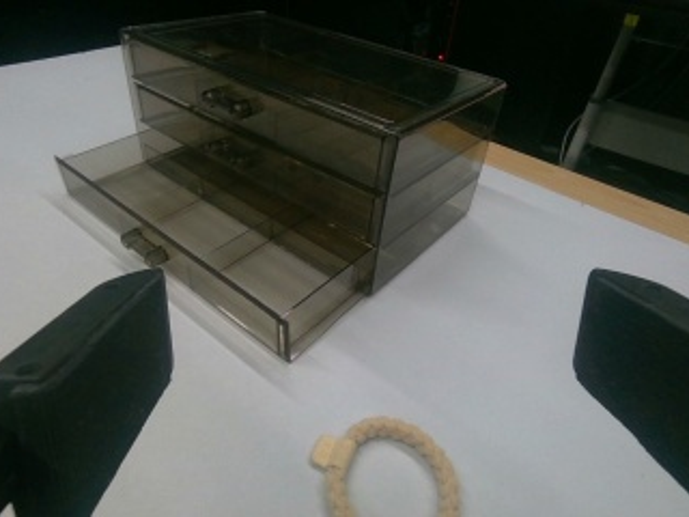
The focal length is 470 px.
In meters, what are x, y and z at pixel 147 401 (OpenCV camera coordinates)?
(-0.034, 0.025, 0.079)

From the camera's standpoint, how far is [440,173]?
0.926 ft

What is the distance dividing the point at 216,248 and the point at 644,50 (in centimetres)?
168.7

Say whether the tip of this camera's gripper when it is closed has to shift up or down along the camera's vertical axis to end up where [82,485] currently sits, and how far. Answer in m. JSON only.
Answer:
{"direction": "down", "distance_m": 0.025}

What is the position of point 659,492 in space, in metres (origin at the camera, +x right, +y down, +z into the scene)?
(0.135, 0.100, 0.206)

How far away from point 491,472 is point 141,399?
174 mm

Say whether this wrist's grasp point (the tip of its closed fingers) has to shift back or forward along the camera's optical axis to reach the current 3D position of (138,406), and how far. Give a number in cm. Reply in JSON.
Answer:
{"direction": "back", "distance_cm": 3.6}

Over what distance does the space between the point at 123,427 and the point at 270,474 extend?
13.5cm

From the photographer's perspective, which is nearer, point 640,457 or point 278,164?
point 640,457

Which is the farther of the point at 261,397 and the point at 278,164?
the point at 278,164

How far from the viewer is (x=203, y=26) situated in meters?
0.336

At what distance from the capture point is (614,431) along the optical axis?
0.227m

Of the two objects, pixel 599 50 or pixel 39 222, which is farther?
pixel 599 50

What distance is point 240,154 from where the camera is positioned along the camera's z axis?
29.5cm

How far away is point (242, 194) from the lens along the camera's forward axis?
12.23 inches

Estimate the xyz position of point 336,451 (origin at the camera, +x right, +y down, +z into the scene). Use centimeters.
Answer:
(-0.3, 8.2, 19.8)

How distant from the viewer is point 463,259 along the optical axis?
323 mm

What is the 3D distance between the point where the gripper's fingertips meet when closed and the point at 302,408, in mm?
125

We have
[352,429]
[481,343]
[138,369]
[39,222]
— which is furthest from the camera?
[39,222]

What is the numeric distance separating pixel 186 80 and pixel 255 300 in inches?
6.45

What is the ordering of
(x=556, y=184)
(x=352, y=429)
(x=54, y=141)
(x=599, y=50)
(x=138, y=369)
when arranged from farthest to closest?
(x=599, y=50)
(x=556, y=184)
(x=54, y=141)
(x=352, y=429)
(x=138, y=369)

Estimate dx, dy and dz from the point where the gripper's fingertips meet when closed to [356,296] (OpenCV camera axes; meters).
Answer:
(0.003, 0.016, 0.162)

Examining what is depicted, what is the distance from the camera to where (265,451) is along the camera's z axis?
19.9 cm

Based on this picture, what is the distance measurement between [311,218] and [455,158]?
0.097 metres

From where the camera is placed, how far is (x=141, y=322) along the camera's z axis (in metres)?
0.077

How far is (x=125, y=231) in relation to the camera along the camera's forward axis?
29.5 cm
